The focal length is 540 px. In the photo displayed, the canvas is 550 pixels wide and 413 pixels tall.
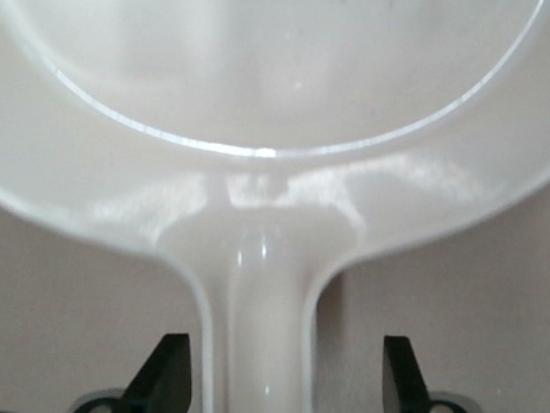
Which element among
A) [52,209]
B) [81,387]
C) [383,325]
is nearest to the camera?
[52,209]

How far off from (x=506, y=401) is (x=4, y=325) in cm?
20.9

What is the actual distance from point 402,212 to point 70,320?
142 millimetres

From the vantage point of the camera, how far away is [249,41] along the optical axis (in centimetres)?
18.7

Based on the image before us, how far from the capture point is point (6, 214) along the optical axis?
0.707ft

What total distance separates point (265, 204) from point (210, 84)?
0.05m

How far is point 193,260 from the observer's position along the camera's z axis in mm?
162

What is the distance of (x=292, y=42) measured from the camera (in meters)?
0.19

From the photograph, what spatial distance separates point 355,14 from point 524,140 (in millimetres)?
70

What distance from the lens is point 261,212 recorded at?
18.1 cm

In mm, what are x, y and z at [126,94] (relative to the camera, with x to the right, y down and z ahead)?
(-53, -40, 195)

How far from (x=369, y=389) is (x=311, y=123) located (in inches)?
4.51

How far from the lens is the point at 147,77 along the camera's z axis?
0.19 metres

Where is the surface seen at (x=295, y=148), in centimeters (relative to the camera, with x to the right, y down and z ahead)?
(0.8, -2.1, 19.5)

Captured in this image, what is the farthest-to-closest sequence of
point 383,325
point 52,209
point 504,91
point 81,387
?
point 81,387
point 383,325
point 504,91
point 52,209

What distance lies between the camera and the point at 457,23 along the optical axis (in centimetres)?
18.0

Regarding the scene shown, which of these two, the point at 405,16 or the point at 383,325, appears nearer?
the point at 405,16

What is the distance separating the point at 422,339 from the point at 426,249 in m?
0.04

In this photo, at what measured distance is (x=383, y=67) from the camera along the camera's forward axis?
18.6 centimetres

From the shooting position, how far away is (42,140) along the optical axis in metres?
0.17

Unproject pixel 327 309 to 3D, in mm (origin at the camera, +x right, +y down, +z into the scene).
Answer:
(21, 41, 217)

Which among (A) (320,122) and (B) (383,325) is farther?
(B) (383,325)

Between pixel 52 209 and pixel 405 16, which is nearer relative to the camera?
pixel 52 209
